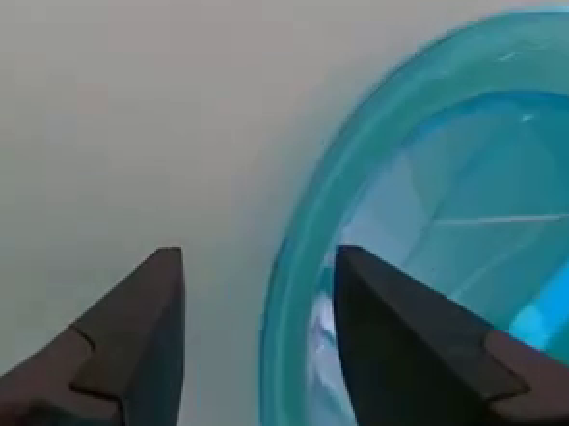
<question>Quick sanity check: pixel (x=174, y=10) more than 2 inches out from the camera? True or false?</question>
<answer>True.</answer>
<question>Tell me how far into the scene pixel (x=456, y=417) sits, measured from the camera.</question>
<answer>2.8 inches.</answer>
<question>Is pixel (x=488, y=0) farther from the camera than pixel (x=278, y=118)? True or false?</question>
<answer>True.</answer>
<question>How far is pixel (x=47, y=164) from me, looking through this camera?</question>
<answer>4.5 inches.</answer>
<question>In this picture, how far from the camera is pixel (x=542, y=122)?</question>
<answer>6.5 inches.</answer>
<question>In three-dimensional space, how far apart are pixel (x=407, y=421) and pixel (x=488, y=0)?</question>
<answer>4.4 inches.</answer>
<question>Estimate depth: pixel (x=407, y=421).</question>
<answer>3.3 inches.</answer>
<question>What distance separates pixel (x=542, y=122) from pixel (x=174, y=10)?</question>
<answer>3.8 inches.</answer>
